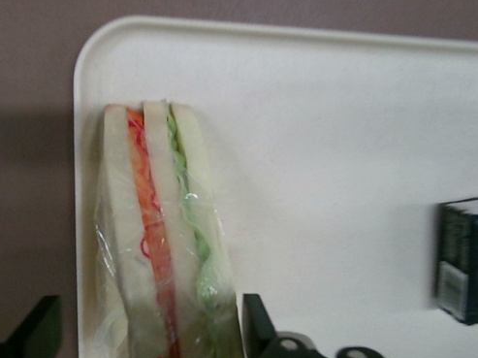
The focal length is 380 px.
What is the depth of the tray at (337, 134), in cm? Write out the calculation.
True span ≈ 18.8 cm
Opposite edges: (292, 28), (292, 330)
Apparent span = 330 − 28 = 302 px
Distance = focal length × true span / apparent span = 380 × 18.8 / 302 = 23.7 cm
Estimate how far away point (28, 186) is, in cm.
21.0
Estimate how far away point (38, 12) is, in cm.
19.4
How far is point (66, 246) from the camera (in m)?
0.22
